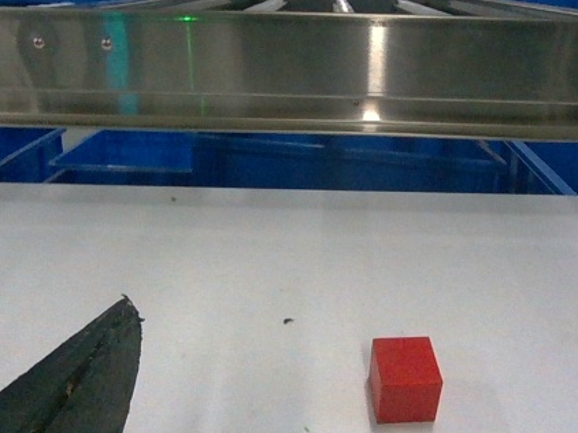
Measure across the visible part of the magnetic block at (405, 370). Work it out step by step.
Real span ≈ 4.8 cm
Edge pixels: (405, 337), (405, 422)
Span in the image = 422 - 337 = 85 px
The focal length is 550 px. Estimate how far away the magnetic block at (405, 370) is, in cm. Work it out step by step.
Depth = focal length × real span / span in the image = 550 × 4.8 / 85 = 31.1 cm
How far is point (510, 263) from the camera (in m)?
0.46
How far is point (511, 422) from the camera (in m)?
0.32
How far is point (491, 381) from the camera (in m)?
0.35
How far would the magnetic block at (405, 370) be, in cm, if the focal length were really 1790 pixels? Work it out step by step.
Depth = focal length × real span / span in the image = 1790 × 4.8 / 85 = 101.1 cm
